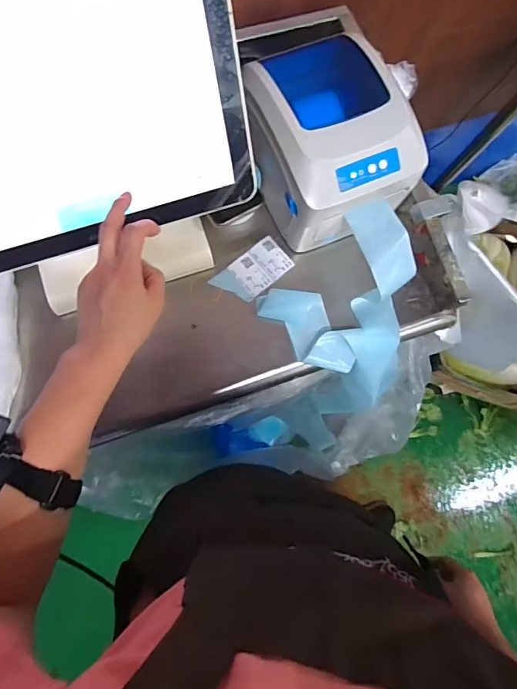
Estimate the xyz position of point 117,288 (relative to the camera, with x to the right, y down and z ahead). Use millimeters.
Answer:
(-126, -51, 375)

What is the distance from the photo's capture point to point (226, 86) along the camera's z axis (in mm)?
392

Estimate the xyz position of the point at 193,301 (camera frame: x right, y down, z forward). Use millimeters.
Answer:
(-104, -71, 677)

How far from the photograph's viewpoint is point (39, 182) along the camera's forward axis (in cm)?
40.2

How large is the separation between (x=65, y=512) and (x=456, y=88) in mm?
1055

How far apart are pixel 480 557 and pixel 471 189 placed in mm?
1131

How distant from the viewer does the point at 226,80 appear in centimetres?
38.8

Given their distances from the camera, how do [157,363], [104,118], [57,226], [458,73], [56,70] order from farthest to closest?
[458,73]
[157,363]
[57,226]
[104,118]
[56,70]

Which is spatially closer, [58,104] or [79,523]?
[58,104]

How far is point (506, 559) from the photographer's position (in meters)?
1.333

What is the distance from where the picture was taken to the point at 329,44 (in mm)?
521

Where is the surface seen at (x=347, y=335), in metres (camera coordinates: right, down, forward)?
(0.118, -0.015, 0.596)

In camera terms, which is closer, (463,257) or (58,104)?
(58,104)

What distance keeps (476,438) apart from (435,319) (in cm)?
89.6

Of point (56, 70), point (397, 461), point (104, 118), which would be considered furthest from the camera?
point (397, 461)

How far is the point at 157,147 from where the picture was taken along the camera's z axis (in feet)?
1.362

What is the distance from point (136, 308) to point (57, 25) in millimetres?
248

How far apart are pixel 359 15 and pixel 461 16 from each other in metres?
0.225

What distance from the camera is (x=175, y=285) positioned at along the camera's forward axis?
25.88 inches

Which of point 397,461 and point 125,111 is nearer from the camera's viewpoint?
point 125,111

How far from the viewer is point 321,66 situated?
1.745 feet

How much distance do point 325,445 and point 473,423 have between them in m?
0.724

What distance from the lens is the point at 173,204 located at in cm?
45.9
